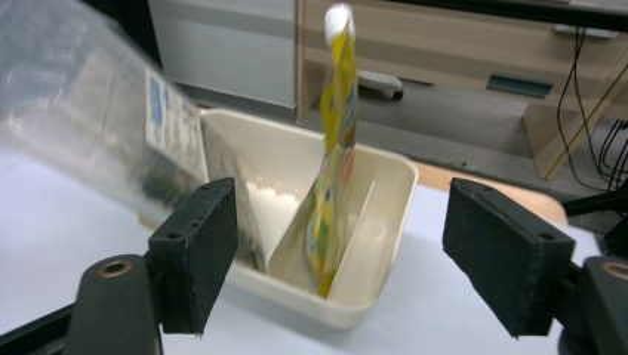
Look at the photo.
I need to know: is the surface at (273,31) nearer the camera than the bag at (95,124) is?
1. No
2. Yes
1. No
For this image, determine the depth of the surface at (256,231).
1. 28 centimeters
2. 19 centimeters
1. 28 centimeters
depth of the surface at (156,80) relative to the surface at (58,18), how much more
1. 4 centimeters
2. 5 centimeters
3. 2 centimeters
2. 5 centimeters
